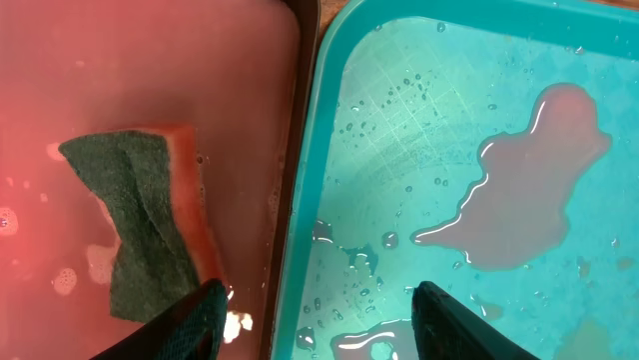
**What movement along the gripper's own three axes takes its tips to the sponge in centimeters? Digits only. Count right and down and forward as positive.**
-8.0, -1.7, +5.8

**How far ahead along the tool axis is the light blue plate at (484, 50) from the TCP in centimeters? Digits only.**
10.5

**Does the end effector need a leftward or rightward shift to align with the light blue plate?**
right

